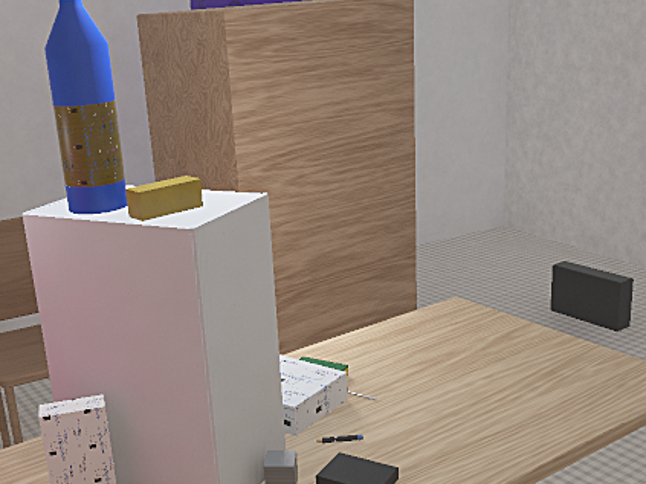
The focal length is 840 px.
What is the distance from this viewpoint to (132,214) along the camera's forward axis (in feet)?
3.812

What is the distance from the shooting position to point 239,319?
47.84 inches

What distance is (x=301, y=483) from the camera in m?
1.316

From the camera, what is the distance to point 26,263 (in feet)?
9.197

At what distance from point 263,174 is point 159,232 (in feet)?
4.303

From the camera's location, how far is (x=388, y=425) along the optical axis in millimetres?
1486

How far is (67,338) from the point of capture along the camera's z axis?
4.111ft

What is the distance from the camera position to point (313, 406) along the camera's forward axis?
4.899 feet

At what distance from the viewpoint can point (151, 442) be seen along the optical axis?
1236mm

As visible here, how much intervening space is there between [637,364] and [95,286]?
1.080m

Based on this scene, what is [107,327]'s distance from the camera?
120.9 centimetres

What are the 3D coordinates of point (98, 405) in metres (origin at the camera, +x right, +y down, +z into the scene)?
(-0.330, 0.240, 1.207)

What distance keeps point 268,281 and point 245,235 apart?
0.105 metres

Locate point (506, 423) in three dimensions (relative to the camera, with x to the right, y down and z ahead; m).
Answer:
(0.319, 0.318, 1.476)

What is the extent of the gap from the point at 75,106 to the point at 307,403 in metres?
0.655

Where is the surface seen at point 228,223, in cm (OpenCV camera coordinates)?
(-13.2, -2.6, 116.8)

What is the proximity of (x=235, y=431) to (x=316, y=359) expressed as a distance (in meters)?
0.493
